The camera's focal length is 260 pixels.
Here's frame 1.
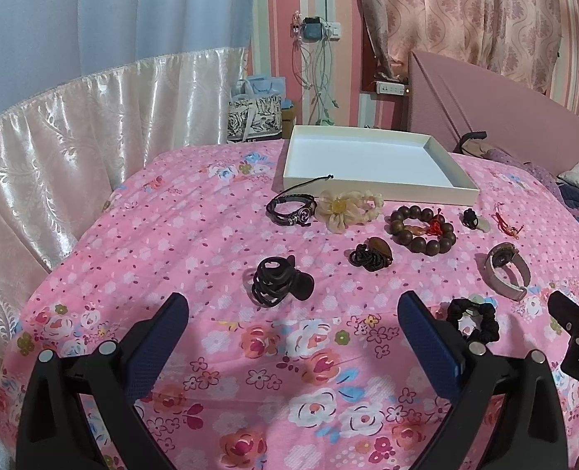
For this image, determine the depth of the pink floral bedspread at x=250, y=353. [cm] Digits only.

20.3

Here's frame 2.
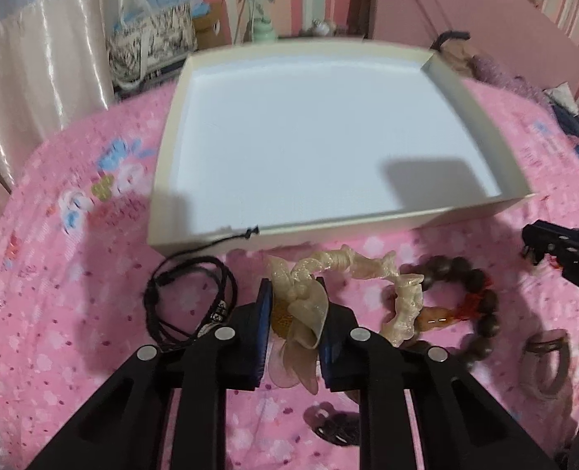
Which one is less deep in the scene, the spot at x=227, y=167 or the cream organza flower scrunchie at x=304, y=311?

cream organza flower scrunchie at x=304, y=311

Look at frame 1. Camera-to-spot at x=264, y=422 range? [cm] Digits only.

15.6

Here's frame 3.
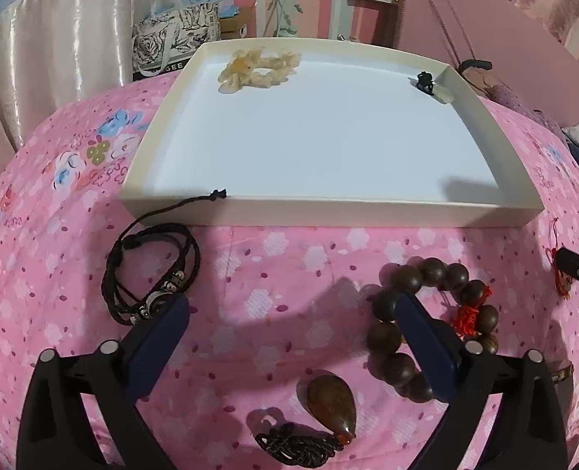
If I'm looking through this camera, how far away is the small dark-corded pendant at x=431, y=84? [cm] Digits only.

23.9

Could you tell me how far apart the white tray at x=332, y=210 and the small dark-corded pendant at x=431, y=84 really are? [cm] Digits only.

24.6

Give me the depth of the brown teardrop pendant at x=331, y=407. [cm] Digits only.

10.6

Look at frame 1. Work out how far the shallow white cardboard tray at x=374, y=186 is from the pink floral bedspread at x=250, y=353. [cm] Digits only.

28.0

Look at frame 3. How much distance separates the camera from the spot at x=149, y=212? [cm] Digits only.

14.0

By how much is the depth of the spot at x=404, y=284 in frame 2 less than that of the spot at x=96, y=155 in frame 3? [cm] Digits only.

6.5

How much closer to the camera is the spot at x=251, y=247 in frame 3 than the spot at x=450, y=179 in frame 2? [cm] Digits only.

5.1

